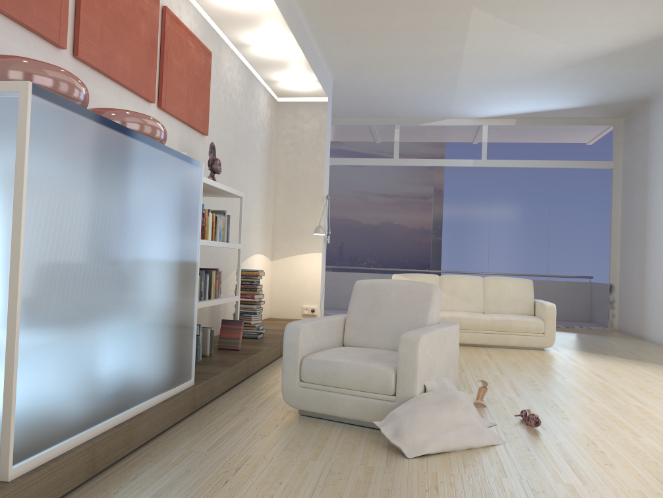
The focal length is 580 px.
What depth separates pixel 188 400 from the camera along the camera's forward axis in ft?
11.5

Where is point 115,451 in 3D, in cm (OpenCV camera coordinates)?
(-99, 92, 267)

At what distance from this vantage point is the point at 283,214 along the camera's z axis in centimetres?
812

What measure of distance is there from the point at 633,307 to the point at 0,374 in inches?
363

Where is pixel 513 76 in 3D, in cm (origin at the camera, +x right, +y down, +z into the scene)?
(247, -234, 792)

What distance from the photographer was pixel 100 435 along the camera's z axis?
8.48 feet

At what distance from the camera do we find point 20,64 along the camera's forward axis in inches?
90.2

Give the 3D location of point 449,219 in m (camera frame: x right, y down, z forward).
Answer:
(2.09, -0.53, 10.33)

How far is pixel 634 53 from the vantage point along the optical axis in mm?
6942

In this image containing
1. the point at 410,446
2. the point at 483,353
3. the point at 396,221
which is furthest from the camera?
the point at 396,221

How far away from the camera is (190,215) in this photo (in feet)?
11.6

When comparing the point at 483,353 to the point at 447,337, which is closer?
the point at 447,337

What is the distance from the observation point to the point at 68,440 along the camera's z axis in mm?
2362

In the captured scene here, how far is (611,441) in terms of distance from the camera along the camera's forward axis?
11.0ft

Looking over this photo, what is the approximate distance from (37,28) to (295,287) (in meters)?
5.38

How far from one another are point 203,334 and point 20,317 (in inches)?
106

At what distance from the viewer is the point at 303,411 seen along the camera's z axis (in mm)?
3660

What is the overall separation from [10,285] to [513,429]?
2.84 m

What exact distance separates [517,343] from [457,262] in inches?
132

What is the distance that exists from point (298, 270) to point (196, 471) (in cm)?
548

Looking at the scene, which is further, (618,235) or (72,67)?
(618,235)

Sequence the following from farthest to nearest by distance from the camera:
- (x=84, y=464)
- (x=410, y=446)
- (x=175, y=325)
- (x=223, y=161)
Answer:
(x=223, y=161) > (x=175, y=325) > (x=410, y=446) > (x=84, y=464)

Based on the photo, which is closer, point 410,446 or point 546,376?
point 410,446
